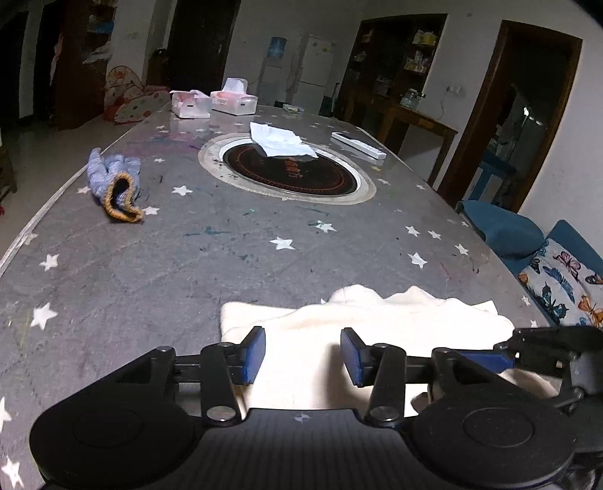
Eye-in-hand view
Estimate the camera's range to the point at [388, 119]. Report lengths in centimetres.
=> I'd say 191.1 centimetres.
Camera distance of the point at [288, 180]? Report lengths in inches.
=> It's roughly 16.6 inches from the lens.
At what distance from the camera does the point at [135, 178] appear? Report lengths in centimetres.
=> I'd estimate 28.8 centimetres.
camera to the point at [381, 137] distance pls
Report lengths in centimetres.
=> About 202.9 centimetres from the camera.
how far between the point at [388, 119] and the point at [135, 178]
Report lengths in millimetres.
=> Roughly 2113 millimetres.
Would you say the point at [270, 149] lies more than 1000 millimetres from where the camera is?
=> No.
